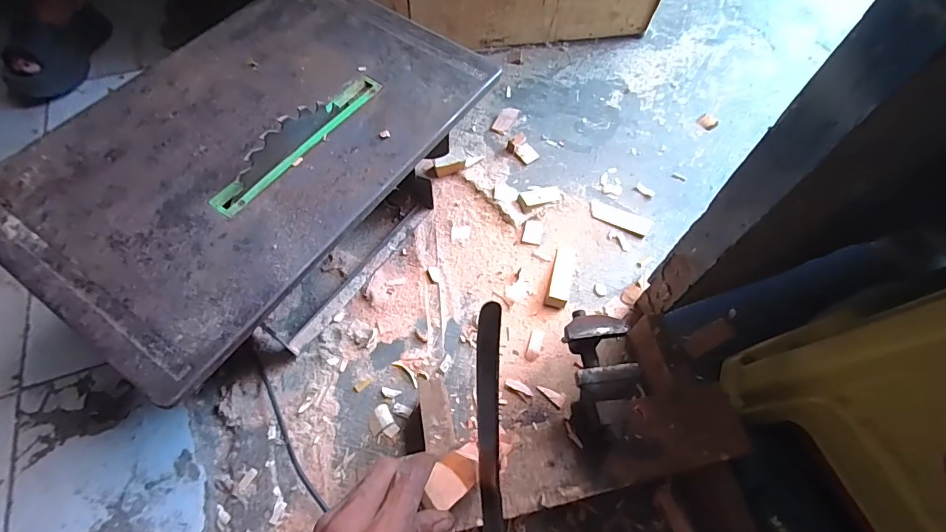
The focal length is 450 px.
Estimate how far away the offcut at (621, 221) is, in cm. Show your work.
Endpoints: (589, 206), (650, 230)
Real size ≈ 10.7 cm
Apparent size = √((650 − 589)² + (230 − 206)²) = 66 px
Distance from the camera = focal length × real size ÷ apparent size = 450 × 10.7 ÷ 66 = 73.0 cm
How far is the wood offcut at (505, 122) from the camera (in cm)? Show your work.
Endpoints: (513, 108), (497, 133)
Real size ≈ 5.6 cm
Apparent size = √((513 − 497)² + (133 − 108)²) = 30 px
Distance from the camera = focal length × real size ÷ apparent size = 450 × 5.6 ÷ 30 = 84.0 cm
